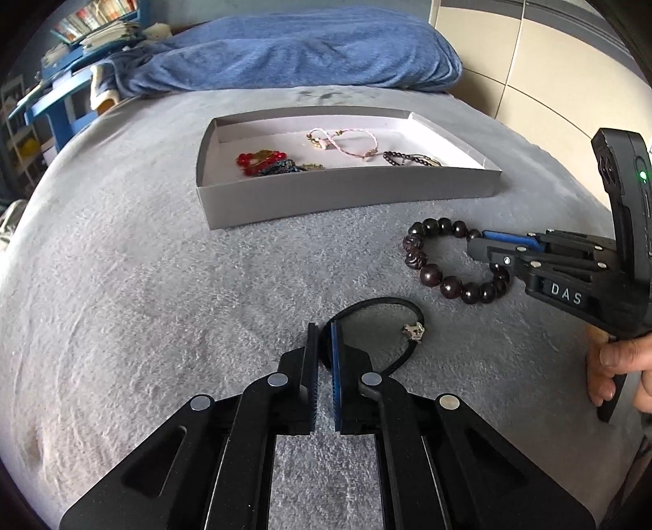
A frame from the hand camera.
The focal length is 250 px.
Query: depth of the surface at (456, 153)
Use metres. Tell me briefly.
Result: 0.270 m.
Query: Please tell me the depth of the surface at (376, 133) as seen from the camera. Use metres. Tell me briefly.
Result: Roughly 0.312 m.
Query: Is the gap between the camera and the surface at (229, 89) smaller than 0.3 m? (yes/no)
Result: No
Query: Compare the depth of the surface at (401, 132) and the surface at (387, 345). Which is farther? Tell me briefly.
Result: The surface at (401, 132) lies farther out.
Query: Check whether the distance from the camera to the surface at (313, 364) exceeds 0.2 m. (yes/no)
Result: No
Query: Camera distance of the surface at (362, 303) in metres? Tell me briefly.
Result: 0.138 m from the camera.
